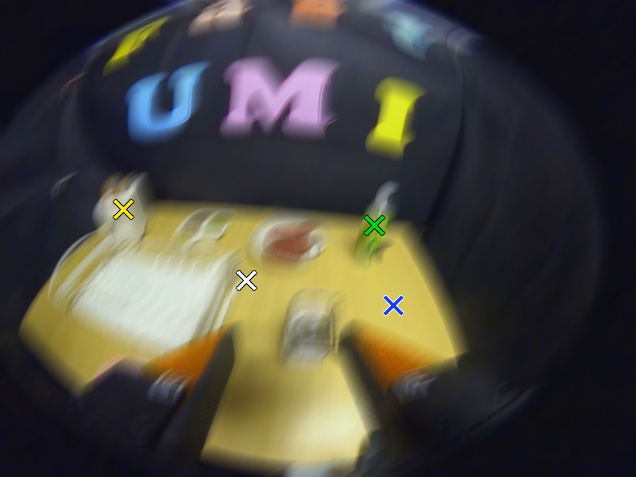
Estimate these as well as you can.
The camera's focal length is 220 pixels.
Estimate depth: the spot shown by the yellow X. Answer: 395 mm
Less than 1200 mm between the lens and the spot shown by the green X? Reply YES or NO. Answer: YES
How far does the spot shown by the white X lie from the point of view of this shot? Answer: 443 mm
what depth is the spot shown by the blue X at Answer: 437 mm
